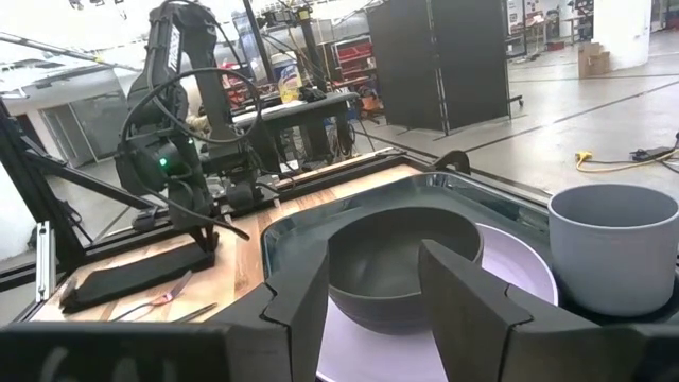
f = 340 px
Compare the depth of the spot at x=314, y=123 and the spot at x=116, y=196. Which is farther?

The spot at x=314, y=123.

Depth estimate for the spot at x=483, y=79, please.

~382 cm.

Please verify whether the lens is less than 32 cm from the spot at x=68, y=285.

No.

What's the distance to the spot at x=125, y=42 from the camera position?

~389 cm.

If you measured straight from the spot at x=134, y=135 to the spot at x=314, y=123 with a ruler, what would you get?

~85 cm.

